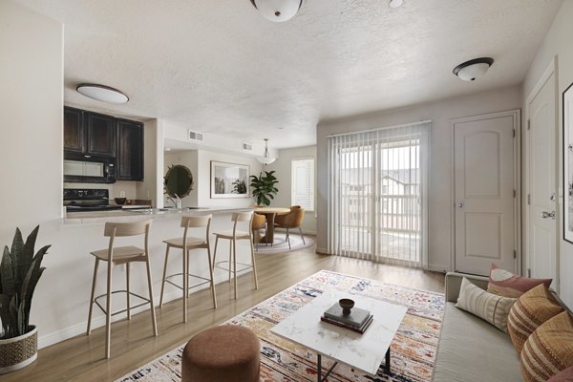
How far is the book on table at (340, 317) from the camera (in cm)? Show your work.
Endpoints: (326, 309), (366, 320)
Physical size ≈ 26.4 cm
Size in pixels = √((366 - 326)² + (320 - 309)²) = 41 px
Focal length ≈ 260 px
Depth = focal length × physical size / size in pixels = 260 × 26.4 / 41 = 167.4 cm
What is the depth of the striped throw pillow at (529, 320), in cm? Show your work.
Endpoints: (509, 335), (553, 295)
Physical size ≈ 30.4 cm
Size in pixels = √((553 - 509)² + (335 - 295)²) = 59 px
Depth = focal length × physical size / size in pixels = 260 × 30.4 / 59 = 134.0 cm
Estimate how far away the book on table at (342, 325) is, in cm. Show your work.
Endpoints: (320, 320), (372, 319)
Physical size ≈ 32.6 cm
Size in pixels = √((372 - 320)² + (320 - 319)²) = 52 px
Depth = focal length × physical size / size in pixels = 260 × 32.6 / 52 = 163.0 cm
